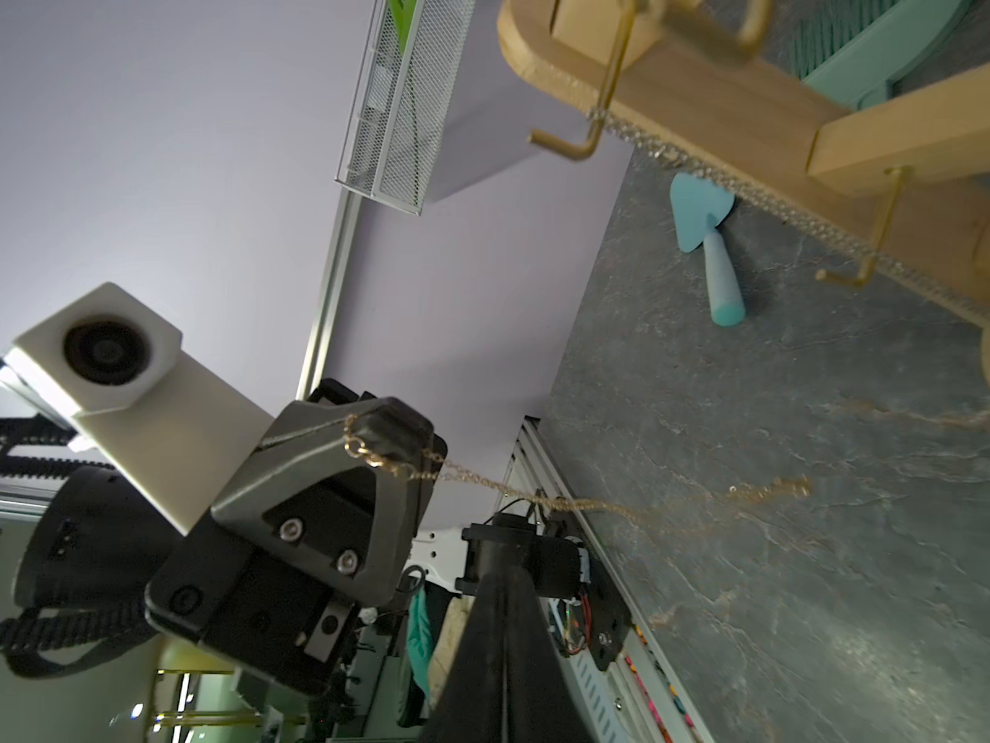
Are my fingertips within 35 centimetres of the small gold hook near (890, 207)? (yes/no)
Yes.

